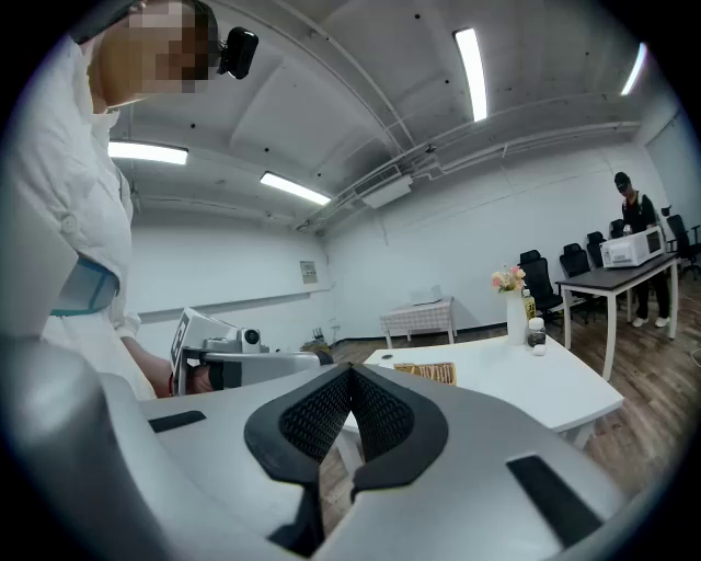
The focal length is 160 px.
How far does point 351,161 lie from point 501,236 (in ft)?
9.396

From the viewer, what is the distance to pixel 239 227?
2.725 m

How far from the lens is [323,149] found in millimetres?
2176

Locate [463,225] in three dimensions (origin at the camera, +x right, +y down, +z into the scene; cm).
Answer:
(196.9, -100.0, 251.2)

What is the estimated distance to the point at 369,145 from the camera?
2.254 metres

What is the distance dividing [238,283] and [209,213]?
4.604 ft

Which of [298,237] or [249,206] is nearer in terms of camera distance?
[249,206]

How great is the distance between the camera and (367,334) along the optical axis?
3.757 m

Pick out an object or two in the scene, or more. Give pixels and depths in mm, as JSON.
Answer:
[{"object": "box", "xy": [426, 373], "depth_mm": 465}]

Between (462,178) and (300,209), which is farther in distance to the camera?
(300,209)

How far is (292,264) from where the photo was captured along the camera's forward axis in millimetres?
3538

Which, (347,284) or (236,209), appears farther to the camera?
(347,284)

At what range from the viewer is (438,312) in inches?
75.90

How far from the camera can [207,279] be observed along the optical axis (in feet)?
7.165

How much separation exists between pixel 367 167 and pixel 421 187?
1129 mm

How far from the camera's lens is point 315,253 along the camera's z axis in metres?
4.124

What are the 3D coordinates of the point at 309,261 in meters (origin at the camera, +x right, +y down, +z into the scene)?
(-1.033, -0.496, 3.910)

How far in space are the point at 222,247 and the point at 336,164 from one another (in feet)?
8.084
